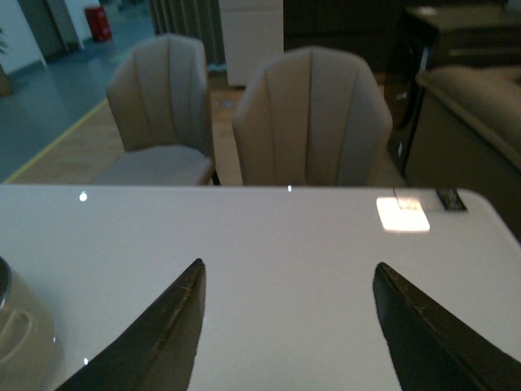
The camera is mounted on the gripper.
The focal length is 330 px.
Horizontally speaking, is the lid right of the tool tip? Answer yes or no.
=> No.
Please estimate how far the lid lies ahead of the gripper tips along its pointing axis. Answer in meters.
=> 0.224 m.
